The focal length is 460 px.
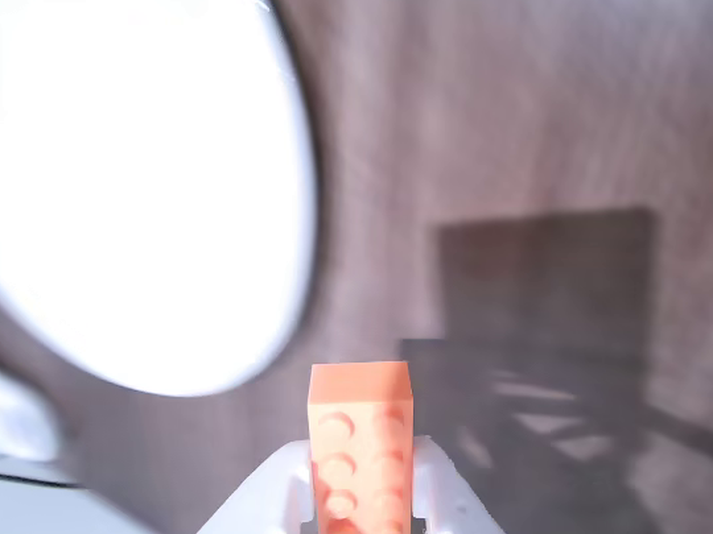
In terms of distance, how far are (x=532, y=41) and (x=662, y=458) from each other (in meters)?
0.11

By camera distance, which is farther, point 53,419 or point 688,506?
point 53,419

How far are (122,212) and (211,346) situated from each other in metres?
0.06

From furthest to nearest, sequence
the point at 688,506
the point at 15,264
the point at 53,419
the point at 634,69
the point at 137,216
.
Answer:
the point at 53,419 > the point at 15,264 > the point at 137,216 > the point at 688,506 > the point at 634,69

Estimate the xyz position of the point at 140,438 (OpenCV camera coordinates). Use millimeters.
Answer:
(-114, 91, 237)

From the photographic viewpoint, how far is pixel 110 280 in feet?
0.58

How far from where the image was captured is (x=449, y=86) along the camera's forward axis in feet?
0.37

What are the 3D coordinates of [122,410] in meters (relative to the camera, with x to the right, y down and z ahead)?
(-0.123, 0.075, 0.235)

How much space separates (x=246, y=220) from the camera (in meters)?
0.14

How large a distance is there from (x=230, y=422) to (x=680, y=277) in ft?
0.57

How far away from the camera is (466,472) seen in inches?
5.95

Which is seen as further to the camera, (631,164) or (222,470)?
(222,470)

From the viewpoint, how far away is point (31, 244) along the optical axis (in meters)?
0.18

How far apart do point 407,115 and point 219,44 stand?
5.3 cm

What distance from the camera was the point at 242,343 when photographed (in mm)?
143

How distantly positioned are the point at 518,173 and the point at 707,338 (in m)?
0.06

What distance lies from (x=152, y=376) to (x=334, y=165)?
0.10 meters

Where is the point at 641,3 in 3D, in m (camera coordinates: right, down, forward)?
(0.056, -0.052, 0.093)

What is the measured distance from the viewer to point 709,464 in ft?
0.38

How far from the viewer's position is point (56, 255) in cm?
18.3

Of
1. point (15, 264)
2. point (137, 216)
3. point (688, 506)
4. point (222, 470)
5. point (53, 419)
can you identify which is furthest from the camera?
point (53, 419)

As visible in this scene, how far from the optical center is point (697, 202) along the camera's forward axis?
3.93 inches

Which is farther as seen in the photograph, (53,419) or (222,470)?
(53,419)
